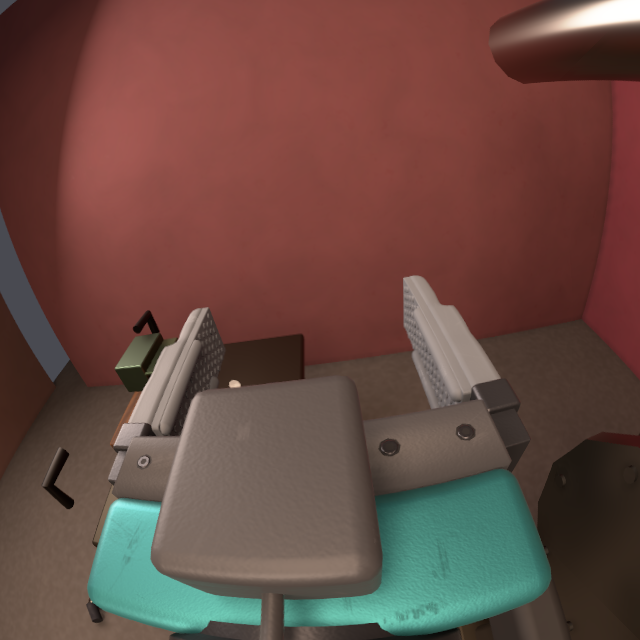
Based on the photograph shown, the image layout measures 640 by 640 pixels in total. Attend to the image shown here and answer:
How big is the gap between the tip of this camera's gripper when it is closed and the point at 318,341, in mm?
1860

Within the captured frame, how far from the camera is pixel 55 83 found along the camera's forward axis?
100.6 centimetres

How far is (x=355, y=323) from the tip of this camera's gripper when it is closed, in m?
1.805

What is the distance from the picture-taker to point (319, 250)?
168.8cm

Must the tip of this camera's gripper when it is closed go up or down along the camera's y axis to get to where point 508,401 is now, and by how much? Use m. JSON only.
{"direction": "down", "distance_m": 0.025}

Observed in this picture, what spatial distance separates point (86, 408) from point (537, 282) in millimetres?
3428

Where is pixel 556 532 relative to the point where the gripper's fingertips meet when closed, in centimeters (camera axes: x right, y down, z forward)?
(44.1, 39.3, 22.7)

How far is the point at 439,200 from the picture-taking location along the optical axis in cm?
154.6

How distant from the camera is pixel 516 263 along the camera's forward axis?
175.2cm

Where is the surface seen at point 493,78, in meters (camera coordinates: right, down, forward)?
(0.897, -1.249, 1.162)

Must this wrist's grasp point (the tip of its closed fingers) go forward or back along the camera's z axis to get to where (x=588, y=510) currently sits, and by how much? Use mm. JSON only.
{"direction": "forward", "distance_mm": 155}

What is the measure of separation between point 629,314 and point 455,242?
140.6 centimetres

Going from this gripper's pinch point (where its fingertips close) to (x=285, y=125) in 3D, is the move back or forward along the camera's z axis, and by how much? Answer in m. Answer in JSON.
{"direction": "forward", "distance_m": 1.168}

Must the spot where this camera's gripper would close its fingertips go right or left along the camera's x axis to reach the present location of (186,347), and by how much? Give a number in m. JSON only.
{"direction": "left", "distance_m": 0.050}

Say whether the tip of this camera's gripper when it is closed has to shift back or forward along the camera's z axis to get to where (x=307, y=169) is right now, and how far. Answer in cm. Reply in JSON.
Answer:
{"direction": "forward", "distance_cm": 129.3}

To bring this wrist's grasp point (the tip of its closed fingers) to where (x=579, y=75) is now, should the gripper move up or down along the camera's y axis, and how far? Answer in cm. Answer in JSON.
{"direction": "up", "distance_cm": 13.4}

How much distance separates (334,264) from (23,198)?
2.083 m

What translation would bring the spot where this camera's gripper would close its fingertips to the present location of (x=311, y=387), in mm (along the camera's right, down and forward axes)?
(4, 14, -104)

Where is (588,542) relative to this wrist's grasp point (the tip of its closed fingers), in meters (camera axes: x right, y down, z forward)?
(0.431, 0.355, 0.135)

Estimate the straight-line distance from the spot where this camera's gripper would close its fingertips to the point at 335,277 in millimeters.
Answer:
1639
